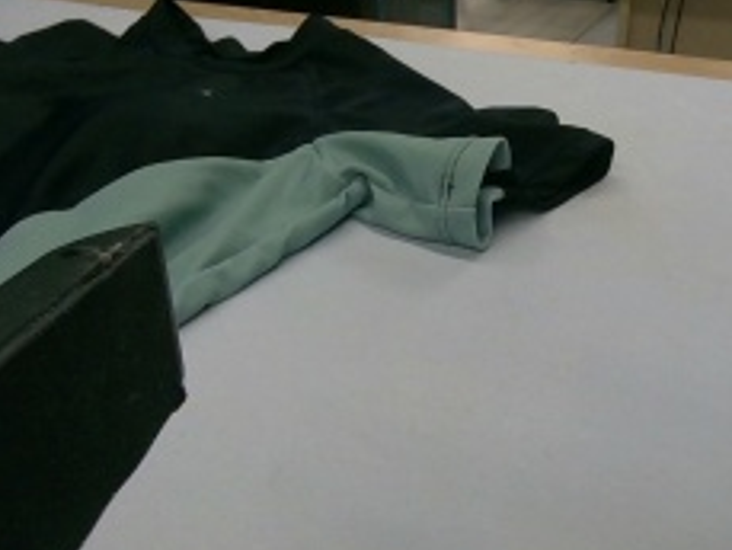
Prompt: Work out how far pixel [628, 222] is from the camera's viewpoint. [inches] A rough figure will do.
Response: 10

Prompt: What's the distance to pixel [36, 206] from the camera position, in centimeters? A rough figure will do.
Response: 29

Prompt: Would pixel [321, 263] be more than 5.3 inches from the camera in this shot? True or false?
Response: true

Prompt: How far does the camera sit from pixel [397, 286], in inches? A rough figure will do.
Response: 10

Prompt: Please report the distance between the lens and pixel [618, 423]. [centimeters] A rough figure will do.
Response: 18

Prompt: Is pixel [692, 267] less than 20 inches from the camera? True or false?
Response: true

